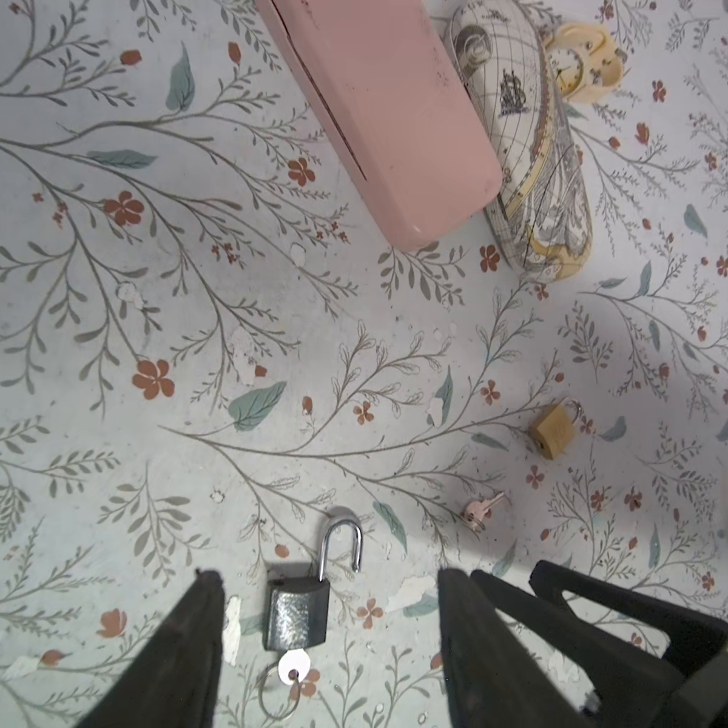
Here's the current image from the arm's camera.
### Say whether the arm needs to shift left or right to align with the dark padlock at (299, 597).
left

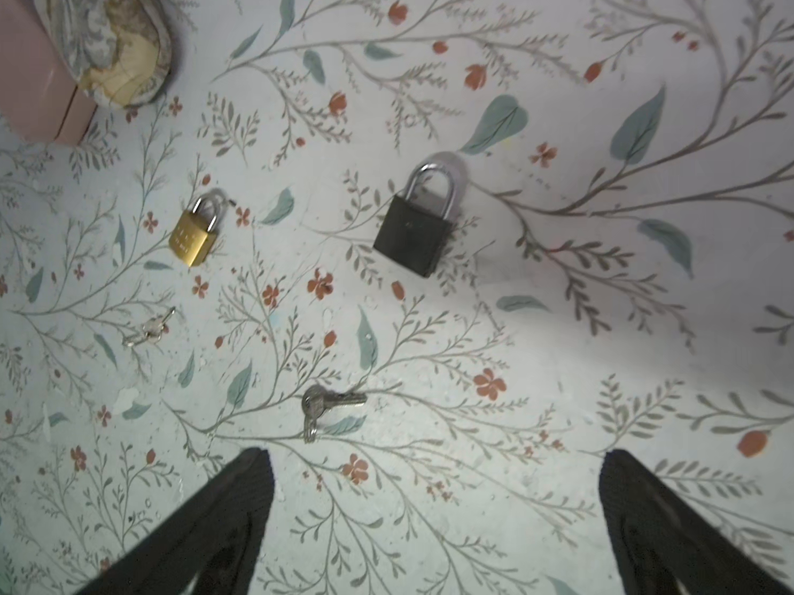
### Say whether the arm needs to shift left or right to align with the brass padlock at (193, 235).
left

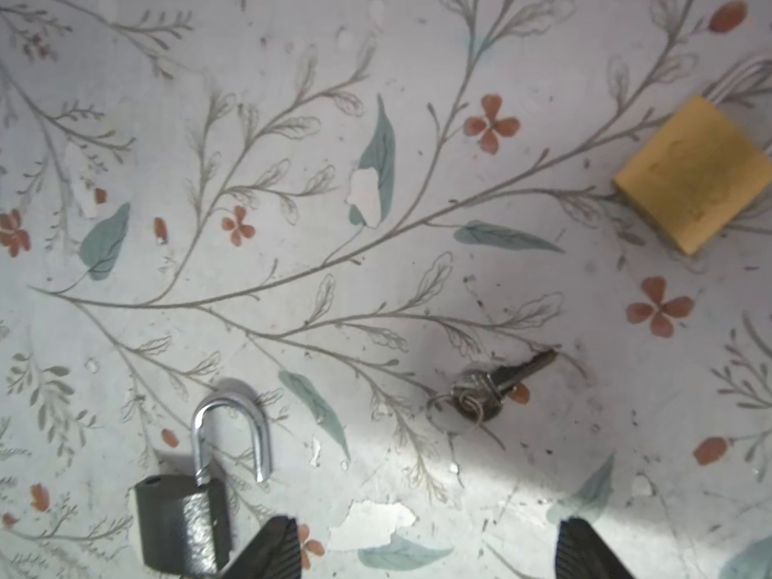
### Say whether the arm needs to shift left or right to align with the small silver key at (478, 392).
right

